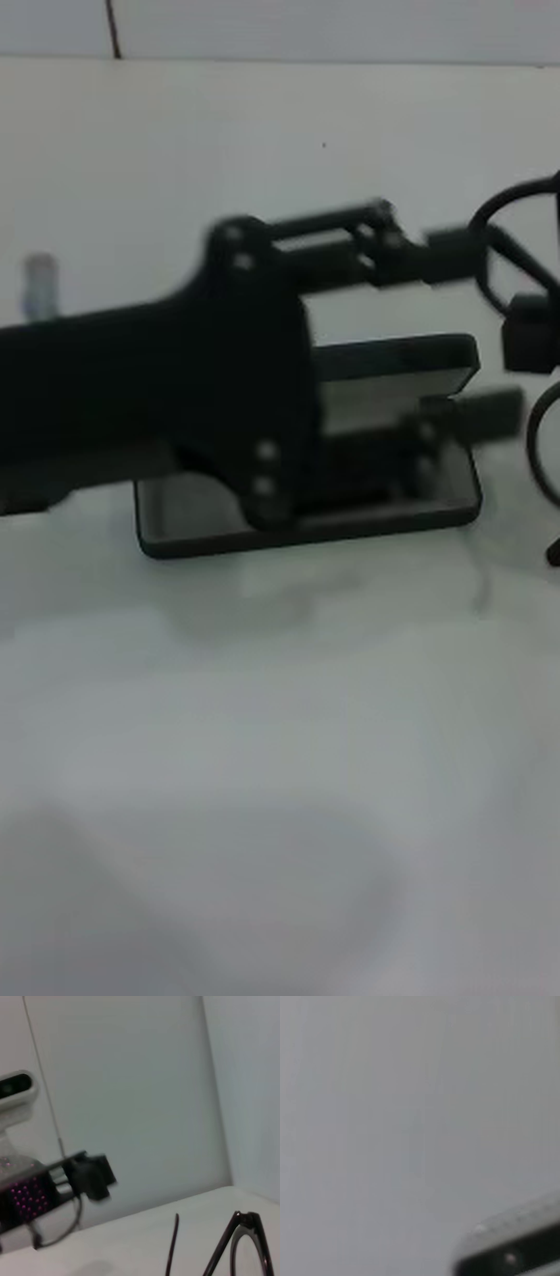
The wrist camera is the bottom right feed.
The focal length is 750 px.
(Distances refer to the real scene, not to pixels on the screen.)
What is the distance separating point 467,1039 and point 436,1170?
15.1 cm

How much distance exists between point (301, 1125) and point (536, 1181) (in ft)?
0.886

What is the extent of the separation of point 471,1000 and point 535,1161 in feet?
0.651

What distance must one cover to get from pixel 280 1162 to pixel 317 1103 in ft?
0.253

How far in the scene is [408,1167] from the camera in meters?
0.841

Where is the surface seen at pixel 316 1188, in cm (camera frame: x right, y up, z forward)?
(-11.4, -5.8, 85.2)

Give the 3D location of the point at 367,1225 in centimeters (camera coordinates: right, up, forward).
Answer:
(-5.7, -9.7, 84.0)

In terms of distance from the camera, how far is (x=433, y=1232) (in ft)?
2.725

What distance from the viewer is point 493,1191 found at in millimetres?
828

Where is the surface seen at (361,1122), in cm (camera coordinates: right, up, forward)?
(-6.6, 1.5, 85.3)

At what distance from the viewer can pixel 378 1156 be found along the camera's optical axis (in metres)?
0.847

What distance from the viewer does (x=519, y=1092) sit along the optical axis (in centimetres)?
83.8

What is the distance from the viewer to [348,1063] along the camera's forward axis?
0.862m

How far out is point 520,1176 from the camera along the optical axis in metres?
0.826

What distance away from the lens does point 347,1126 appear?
855 mm

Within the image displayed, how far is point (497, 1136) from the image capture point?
834 millimetres

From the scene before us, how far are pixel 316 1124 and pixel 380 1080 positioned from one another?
0.284 feet

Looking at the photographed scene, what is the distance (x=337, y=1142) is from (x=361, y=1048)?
11.0 centimetres
